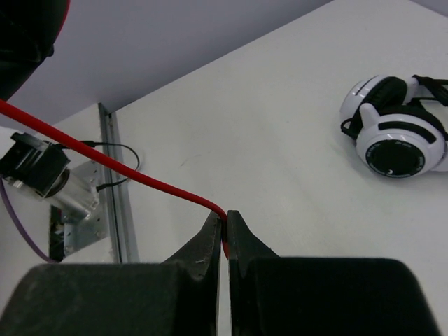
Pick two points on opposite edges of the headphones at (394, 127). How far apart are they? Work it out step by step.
Physical size ≈ 13.3 cm
Opposite edges: (394, 77), (394, 177)
Size in pixels = 177 - 77 = 100 px
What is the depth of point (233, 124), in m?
0.530
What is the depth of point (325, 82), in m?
0.521
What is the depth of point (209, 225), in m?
0.119
